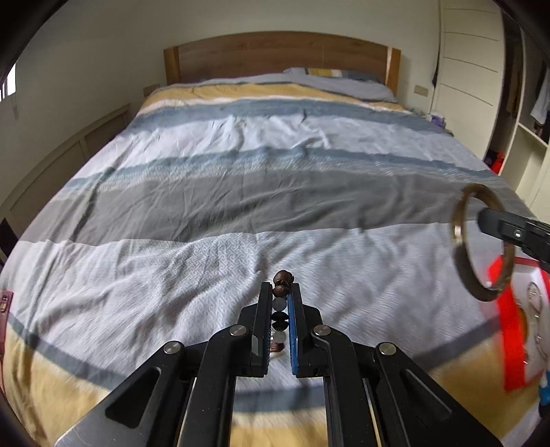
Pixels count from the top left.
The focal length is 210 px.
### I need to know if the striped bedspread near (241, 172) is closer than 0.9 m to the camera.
yes

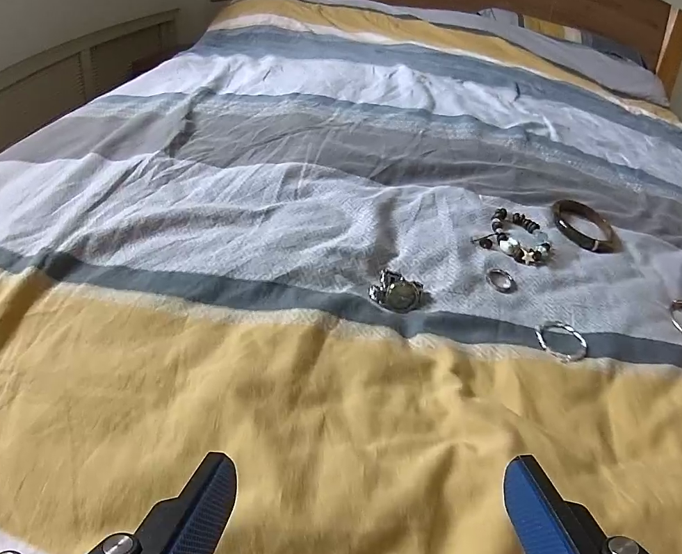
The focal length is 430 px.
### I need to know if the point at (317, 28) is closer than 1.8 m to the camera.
yes

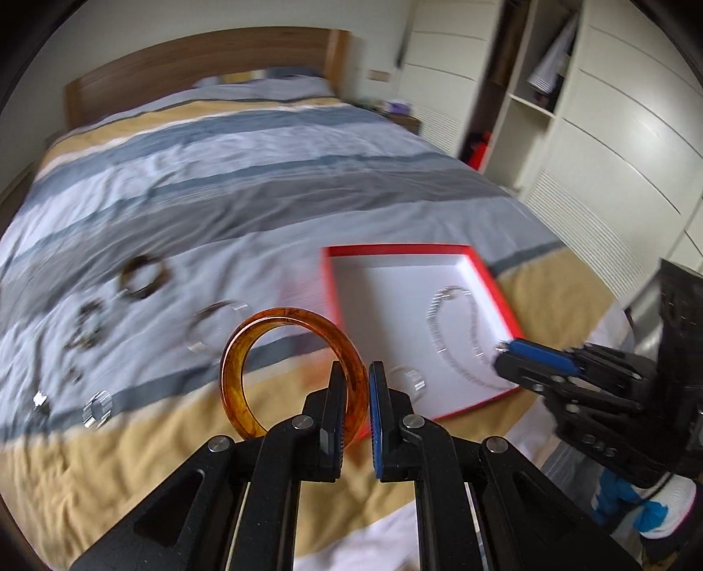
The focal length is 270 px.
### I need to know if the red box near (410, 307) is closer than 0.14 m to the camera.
no

